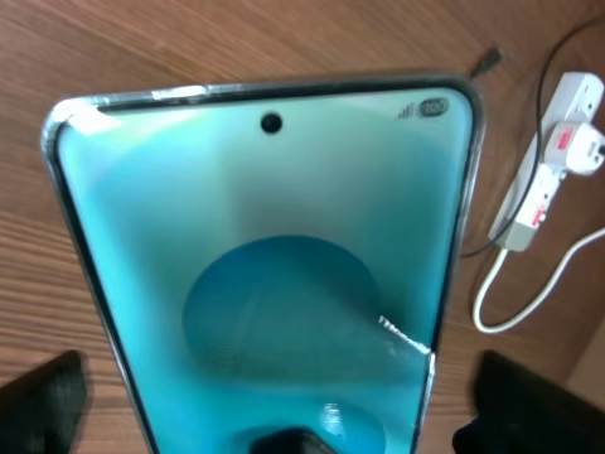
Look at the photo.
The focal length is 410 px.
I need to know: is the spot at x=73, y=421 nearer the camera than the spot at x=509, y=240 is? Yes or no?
yes
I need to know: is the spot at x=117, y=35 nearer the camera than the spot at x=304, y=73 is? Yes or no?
yes
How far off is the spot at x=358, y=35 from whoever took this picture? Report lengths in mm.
324 millimeters
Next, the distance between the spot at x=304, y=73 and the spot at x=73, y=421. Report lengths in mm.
282 millimeters
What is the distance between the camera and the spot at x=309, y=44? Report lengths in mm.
306 millimeters
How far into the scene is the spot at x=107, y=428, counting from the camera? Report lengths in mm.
329 millimeters
